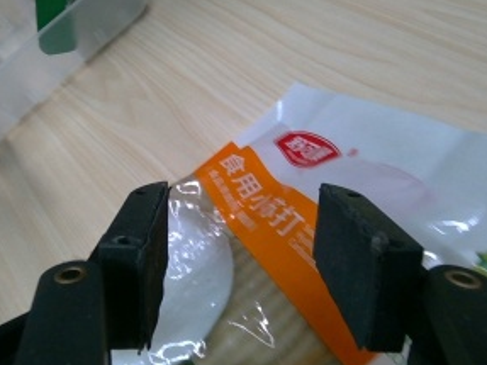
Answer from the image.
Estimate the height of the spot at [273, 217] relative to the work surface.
35 mm
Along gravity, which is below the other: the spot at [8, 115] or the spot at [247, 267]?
the spot at [8, 115]
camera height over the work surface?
200 mm
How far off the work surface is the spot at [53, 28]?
49 mm
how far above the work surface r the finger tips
99 mm
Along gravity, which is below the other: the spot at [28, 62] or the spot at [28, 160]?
the spot at [28, 160]
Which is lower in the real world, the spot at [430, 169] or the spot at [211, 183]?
the spot at [430, 169]
